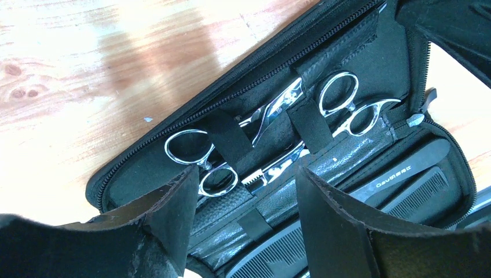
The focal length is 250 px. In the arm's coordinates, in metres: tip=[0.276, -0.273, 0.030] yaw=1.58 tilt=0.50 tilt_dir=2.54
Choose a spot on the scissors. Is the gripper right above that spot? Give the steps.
Scissors: at (270, 111)
Going straight down, the gripper lands at: (243, 162)
Gap right in the image ~ 0.016 m
Gap up in the image ~ 0.032 m
Image right, in the arm's axes = (cos(yaw), sin(yaw)) = (cos(1.58), sin(1.58)) = (-0.009, 1.000)
Image up, in the arm's axes = (-sin(yaw), cos(yaw)) = (-1.000, -0.009)
Move = gap right * image right + gap up * image up = 0.016 * (-0.009, 1.000) + 0.032 * (-1.000, -0.009) = (-0.032, 0.016) m
Goal = tip + move = (0.276, -0.273) + (-0.032, 0.016) = (0.244, -0.257) m
Distance to move = sqrt((-0.032)**2 + 0.016**2) = 0.036 m
Lined up (within 0.02 m)? 0.036 >= 0.02, so no
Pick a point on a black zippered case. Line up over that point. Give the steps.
Black zippered case: at (363, 37)
Going straight down, the gripper lands at: (243, 162)
Gap right in the image ~ 0.071 m
Gap up in the image ~ 0.072 m
Image right, in the arm's axes = (cos(yaw), sin(yaw)) = (cos(1.58), sin(1.58)) = (-0.009, 1.000)
Image up, in the arm's axes = (-sin(yaw), cos(yaw)) = (-1.000, -0.009)
Move = gap right * image right + gap up * image up = 0.071 * (-0.009, 1.000) + 0.072 * (-1.000, -0.009) = (-0.073, 0.070) m
Goal = tip + move = (0.276, -0.273) + (-0.073, 0.070) = (0.203, -0.203) m
Distance to move = sqrt((-0.073)**2 + 0.070**2) = 0.101 m
Lined up to begin with (within 0.02 m)? 0.101 >= 0.02, so no
